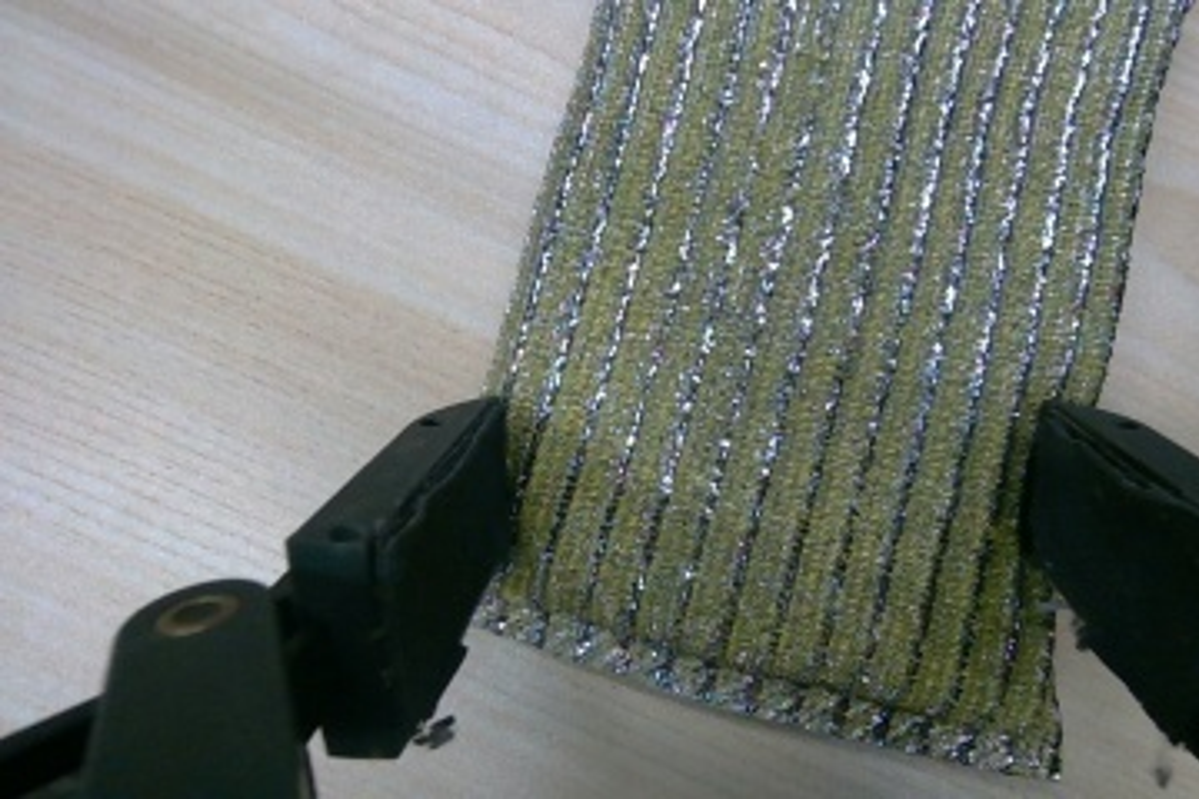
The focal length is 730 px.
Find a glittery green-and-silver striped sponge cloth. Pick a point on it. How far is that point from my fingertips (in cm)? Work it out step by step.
Where the fingertips would meet: pixel (762, 441), depth: about 11.2 cm
Glittery green-and-silver striped sponge cloth: pixel (817, 301), depth: about 9.9 cm
Forward = object depth - fingertip depth = 9.9 - 11.2 = -1.3 cm
Right of the fingertips: about 0.7 cm
Down from the fingertips: about -2.0 cm
Distance = sqrt(forward^2 + right^2 + down^2) = sqrt((-1.3)^2 + 0.7^2 + (-2.0)^2) = 2.5 cm
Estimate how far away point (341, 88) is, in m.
0.122
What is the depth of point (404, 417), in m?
0.116
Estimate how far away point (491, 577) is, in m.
0.087
